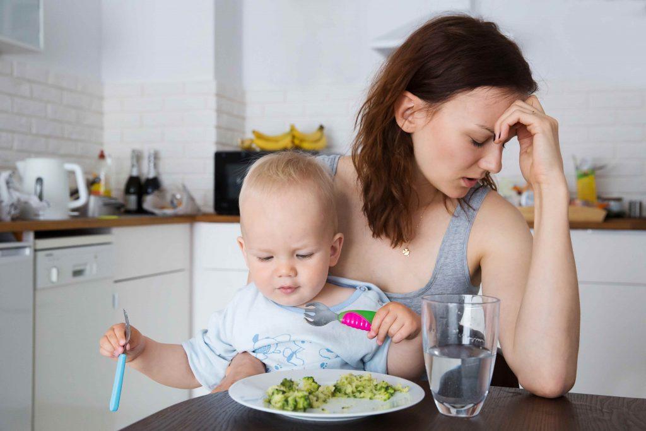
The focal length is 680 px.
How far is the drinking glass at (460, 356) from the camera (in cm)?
75.8
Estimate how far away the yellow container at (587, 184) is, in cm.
331.8
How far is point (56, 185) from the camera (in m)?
2.609
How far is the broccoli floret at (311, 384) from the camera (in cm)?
83.7
